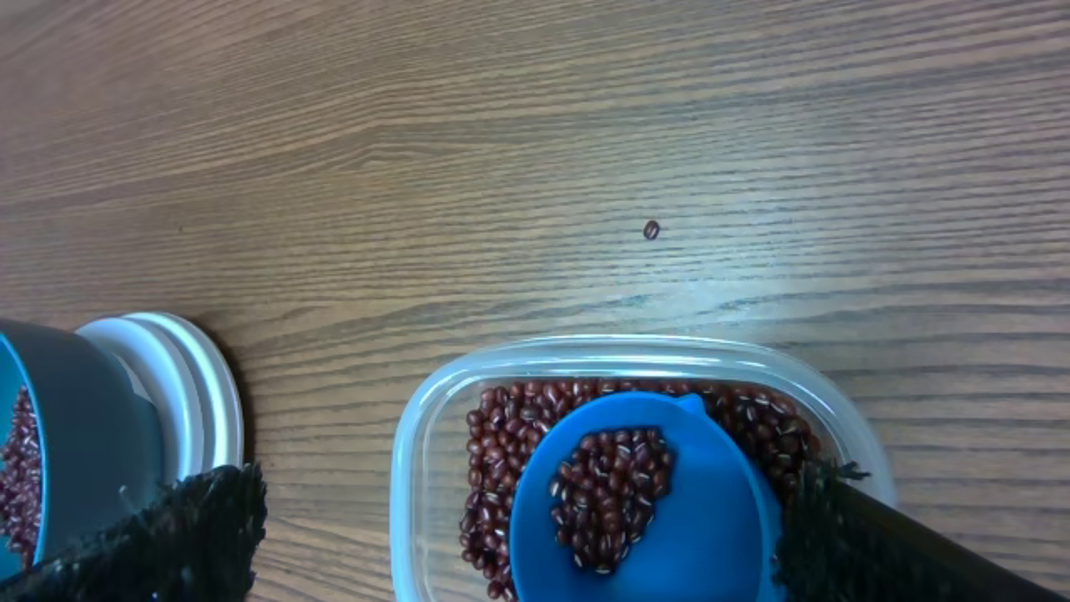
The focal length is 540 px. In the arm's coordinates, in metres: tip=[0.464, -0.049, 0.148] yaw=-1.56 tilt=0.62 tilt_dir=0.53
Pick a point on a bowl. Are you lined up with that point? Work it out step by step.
Bowl: at (97, 425)
Where the gripper would land, going straight down: (630, 422)
Gap right in the image ≈ -0.239 m
Gap up in the image ≈ -0.011 m
Image right, in the arm's axes = (cos(yaw), sin(yaw)) = (cos(-1.56), sin(-1.56)) = (0.011, -1.000)
Image up, in the arm's axes = (-sin(yaw), cos(yaw)) = (1.000, 0.011)
Move = gap right * image right + gap up * image up = -0.239 * (0.011, -1.000) + (-0.011) * (1.000, 0.011) = (-0.014, 0.239) m
New position = tip + move = (0.464, -0.049) + (-0.014, 0.239) = (0.450, 0.190) m
Length of the move = sqrt((-0.014)^2 + 0.239^2) = 0.239 m
Lined up (within 0.02 m)? 0.239 >= 0.02, so no
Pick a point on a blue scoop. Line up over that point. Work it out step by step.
Blue scoop: at (699, 554)
Where the gripper would land, going straight down: (630, 422)
Gap right in the image ≈ 0.023 m
Gap up in the image ≈ -0.047 m
Image right, in the arm's axes = (cos(yaw), sin(yaw)) = (cos(-1.56), sin(-1.56)) = (0.011, -1.000)
Image up, in the arm's axes = (-sin(yaw), cos(yaw)) = (1.000, 0.011)
Move = gap right * image right + gap up * image up = 0.023 * (0.011, -1.000) + (-0.047) * (1.000, 0.011) = (-0.047, -0.024) m
New position = tip + move = (0.464, -0.049) + (-0.047, -0.024) = (0.417, -0.073) m
Length of the move = sqrt((-0.047)^2 + (-0.024)^2) = 0.053 m
Lined up before the move (within 0.02 m)? 0.053 >= 0.02, so no
